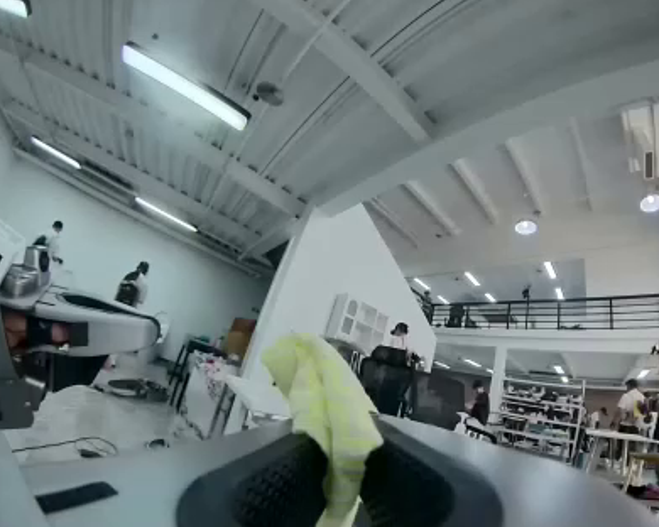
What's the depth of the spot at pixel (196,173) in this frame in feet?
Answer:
10.6
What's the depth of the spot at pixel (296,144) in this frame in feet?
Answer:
7.4
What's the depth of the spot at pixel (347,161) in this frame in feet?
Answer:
7.3
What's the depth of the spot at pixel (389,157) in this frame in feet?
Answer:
6.2
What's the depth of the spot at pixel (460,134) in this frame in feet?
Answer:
4.5
